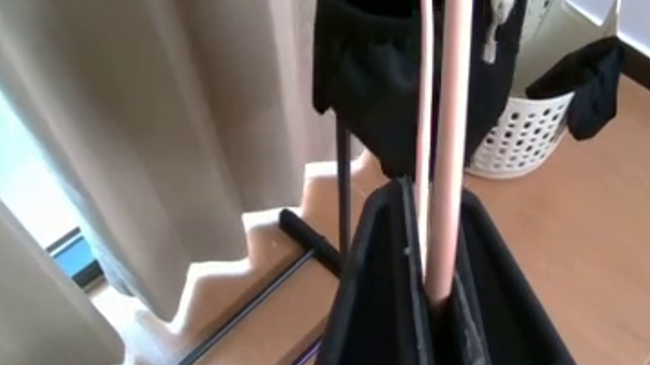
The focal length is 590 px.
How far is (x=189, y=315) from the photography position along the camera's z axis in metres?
1.26

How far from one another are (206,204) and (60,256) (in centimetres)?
40.5

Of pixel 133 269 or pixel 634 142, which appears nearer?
pixel 133 269

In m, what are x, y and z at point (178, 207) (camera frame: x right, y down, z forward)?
(-0.260, 0.048, 1.087)

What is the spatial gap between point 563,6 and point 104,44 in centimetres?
121.0

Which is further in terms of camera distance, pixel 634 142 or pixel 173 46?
pixel 634 142

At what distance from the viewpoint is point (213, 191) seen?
109.2cm

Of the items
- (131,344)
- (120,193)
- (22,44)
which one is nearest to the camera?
(22,44)

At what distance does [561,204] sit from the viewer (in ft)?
4.70

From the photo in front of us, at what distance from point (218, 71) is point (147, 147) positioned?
0.16m

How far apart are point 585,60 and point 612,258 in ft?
1.53

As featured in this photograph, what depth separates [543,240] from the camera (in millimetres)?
1374

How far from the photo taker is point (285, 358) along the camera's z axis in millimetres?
1199

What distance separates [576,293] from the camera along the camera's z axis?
129.1 cm

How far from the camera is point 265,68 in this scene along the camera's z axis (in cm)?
97.2

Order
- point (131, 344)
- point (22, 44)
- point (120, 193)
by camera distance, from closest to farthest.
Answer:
point (22, 44)
point (120, 193)
point (131, 344)

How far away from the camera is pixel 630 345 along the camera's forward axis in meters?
1.21

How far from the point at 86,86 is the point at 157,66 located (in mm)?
95

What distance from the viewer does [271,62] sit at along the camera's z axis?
0.97m

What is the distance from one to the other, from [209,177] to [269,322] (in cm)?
36.8

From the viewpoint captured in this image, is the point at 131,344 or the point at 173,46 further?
the point at 131,344

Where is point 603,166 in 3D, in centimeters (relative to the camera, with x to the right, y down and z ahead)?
(72.8, -4.3, 149.9)

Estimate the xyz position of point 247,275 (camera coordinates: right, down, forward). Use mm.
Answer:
(-169, 206, 1314)
